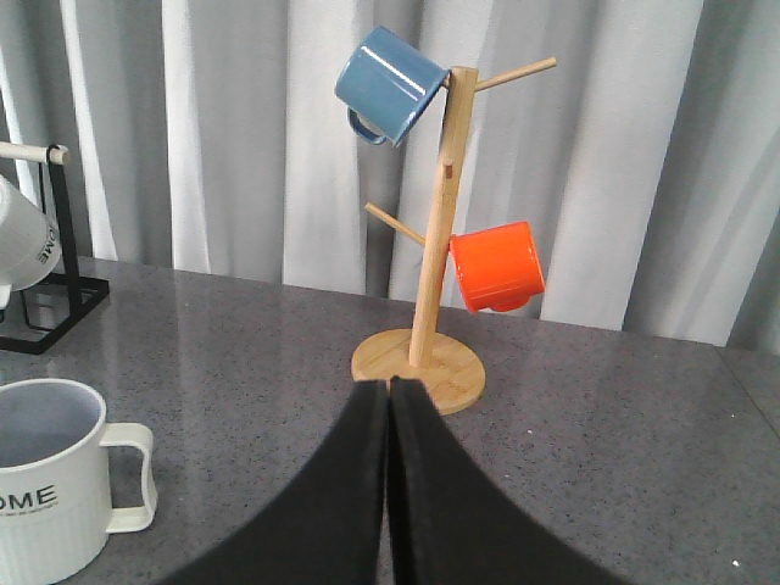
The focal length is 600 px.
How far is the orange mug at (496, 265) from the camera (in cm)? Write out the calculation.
Actual size: about 7.3 cm
Edge pixels: (487, 229), (508, 309)
Size in pixels = sqrt((508 - 487)^2 + (309 - 229)^2) = 83 px
Distance = focal length * actual size / size in pixels = 600 * 7.3 / 83 = 52.8 cm
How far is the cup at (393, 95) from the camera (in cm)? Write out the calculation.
Actual size: about 6.9 cm
Edge pixels: (346, 63), (419, 114)
Size in pixels = sqrt((419 - 346)^2 + (114 - 63)^2) = 89 px
Distance = focal length * actual size / size in pixels = 600 * 6.9 / 89 = 46.5 cm
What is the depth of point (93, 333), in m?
0.597
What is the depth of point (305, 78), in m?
0.628
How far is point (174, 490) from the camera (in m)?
0.433
